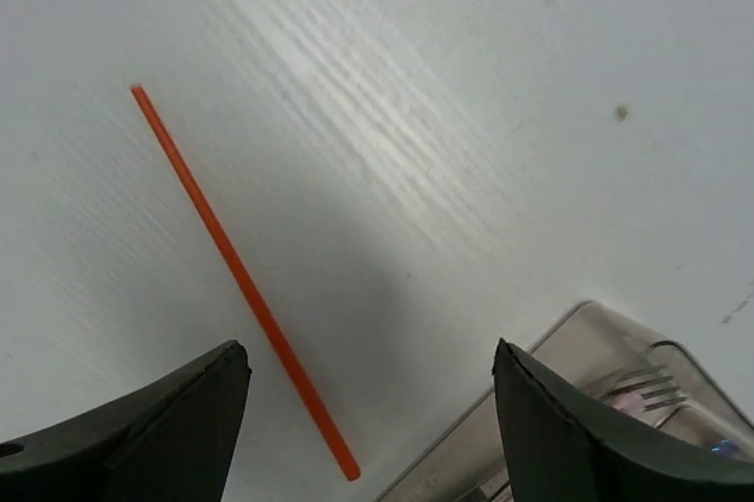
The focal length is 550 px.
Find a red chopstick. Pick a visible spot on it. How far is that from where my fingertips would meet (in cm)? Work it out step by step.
Where the fingertips would meet: pixel (370, 353), depth ≈ 14.9 cm
Red chopstick: pixel (241, 277), depth ≈ 22.9 cm
Forward = object depth − fingertip depth = 22.9 − 14.9 = 8.0 cm
Right of the fingertips ≈ -5.7 cm
Down from the fingertips ≈ -2.3 cm
Straight-line distance = √(forward² + right² + down²) = √(8.0² + (-5.7)² + (-2.3)²) = 10.1 cm
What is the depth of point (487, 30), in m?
0.218
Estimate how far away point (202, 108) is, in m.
0.213
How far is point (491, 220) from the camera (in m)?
0.237
